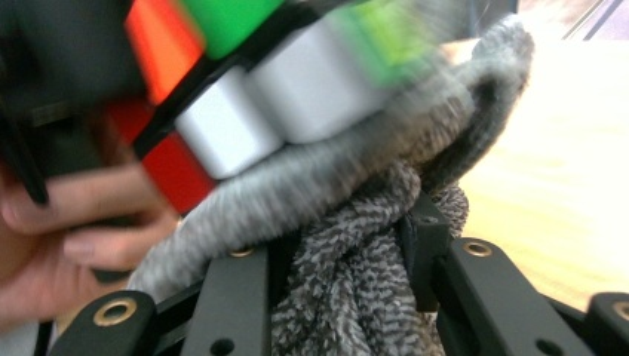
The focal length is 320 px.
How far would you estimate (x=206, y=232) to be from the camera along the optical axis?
2.81 inches

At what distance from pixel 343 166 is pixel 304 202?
0.014m

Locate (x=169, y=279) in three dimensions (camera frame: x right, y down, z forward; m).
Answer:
(-0.032, 0.023, 0.072)

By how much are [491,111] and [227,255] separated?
7.5 centimetres

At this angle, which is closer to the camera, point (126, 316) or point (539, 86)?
point (126, 316)

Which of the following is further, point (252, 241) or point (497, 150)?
point (497, 150)

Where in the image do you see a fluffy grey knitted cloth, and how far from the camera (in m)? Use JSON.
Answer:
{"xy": [356, 245], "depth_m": 0.077}

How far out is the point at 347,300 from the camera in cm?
7.1

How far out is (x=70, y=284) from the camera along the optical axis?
15.5 cm

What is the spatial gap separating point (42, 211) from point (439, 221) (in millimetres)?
142

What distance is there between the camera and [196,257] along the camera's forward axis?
0.072m

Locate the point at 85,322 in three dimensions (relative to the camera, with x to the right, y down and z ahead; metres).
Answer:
(-0.039, 0.024, 0.054)

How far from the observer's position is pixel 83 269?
15.3 centimetres

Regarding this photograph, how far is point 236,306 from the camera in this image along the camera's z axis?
0.180ft

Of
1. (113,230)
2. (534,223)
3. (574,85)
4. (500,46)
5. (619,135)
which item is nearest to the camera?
(500,46)

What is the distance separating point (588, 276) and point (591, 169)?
99 mm

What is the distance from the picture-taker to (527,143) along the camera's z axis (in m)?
0.277

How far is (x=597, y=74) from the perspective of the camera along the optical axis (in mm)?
328
